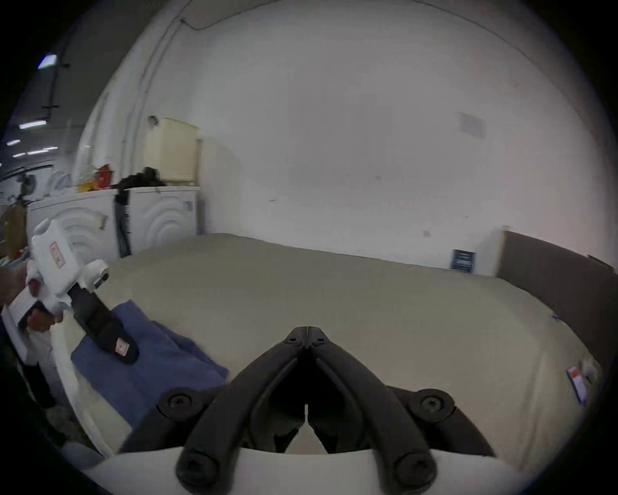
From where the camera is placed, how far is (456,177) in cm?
81.2

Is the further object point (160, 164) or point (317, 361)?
point (160, 164)

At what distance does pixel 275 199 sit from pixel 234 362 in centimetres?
100.7

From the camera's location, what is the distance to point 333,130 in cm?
93.9

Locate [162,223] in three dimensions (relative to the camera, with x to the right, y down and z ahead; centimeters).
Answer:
(-90.2, -15.0, 88.7)

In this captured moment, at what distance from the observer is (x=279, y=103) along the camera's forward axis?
965 millimetres

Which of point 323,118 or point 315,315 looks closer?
point 315,315

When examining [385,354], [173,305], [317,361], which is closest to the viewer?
[317,361]

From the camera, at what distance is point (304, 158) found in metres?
1.022

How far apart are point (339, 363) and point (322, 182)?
3.472ft

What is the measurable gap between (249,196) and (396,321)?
1.123 metres

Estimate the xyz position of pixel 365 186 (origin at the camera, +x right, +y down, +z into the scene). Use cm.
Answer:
(32.3, -34.9, 97.6)

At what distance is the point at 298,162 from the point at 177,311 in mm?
993

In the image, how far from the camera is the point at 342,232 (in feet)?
3.493

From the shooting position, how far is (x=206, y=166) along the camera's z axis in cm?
121.1

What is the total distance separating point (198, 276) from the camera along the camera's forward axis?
0.555 meters

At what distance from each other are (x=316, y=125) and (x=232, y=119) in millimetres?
657

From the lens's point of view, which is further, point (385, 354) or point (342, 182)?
point (342, 182)

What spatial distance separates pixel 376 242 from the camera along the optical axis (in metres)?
1.026

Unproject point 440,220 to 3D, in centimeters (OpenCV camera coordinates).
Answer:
(77.7, -16.0, 90.0)

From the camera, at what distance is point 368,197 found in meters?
0.985

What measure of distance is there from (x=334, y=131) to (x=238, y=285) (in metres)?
0.974

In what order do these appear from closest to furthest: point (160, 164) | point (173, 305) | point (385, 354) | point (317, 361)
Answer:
1. point (317, 361)
2. point (385, 354)
3. point (173, 305)
4. point (160, 164)
